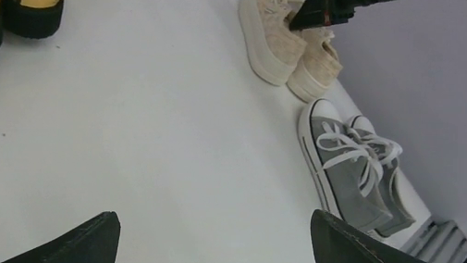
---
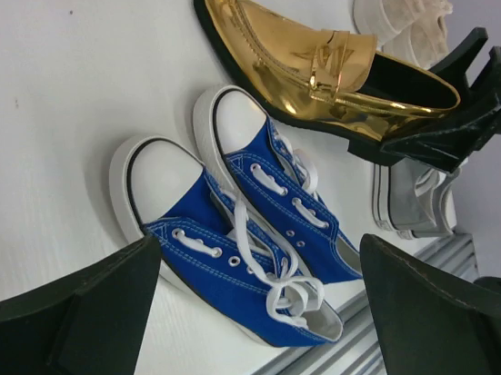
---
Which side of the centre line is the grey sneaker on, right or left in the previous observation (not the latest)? right
